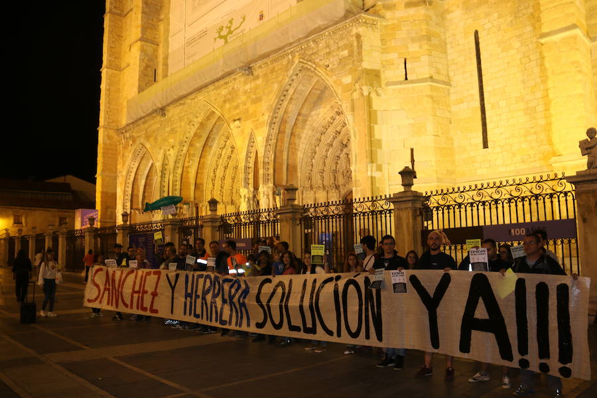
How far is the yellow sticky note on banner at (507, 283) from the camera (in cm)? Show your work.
Endpoints: (510, 268), (502, 298)
Physical size ~ 29.5 cm
Apparent size = sqrt((510 - 502)**2 + (298 - 268)**2) = 31 px
Focal length ~ 470 px
Distance from the camera = focal length * physical size / apparent size = 470 * 29.5 / 31 = 447.3 cm
